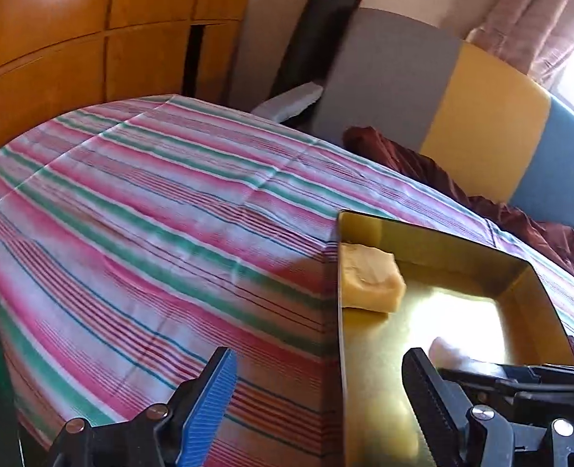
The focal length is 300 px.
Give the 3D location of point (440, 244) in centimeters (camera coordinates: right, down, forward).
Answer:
(17.1, 0.9, 30.8)

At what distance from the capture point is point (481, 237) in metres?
0.41

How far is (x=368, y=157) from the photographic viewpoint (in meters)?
0.54

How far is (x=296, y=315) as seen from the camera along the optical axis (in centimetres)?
25.1

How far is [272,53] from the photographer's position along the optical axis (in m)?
1.14

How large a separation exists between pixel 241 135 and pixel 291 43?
72.9cm

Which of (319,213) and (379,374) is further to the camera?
(319,213)

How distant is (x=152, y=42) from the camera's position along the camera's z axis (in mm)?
719

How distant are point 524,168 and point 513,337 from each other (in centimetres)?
83.9

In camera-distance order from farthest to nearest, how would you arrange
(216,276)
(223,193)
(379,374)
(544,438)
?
(223,193) → (216,276) → (379,374) → (544,438)

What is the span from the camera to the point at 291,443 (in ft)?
0.55

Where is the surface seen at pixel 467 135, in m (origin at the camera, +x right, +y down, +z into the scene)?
(0.575, -0.339, 0.828)

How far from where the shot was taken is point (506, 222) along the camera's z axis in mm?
470

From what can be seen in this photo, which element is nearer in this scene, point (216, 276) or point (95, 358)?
point (95, 358)

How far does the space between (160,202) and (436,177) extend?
1.655 feet

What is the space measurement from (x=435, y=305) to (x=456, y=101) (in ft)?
2.69

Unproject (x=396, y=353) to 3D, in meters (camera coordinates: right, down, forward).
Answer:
(0.094, 0.103, 0.235)

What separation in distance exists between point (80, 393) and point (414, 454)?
252 mm

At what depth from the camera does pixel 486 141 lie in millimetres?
811

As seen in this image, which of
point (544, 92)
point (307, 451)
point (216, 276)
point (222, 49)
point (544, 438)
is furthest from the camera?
point (222, 49)

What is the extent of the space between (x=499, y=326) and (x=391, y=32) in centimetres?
92.6

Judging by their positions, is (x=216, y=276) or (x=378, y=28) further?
(x=378, y=28)

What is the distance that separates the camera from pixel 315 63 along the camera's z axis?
956 mm
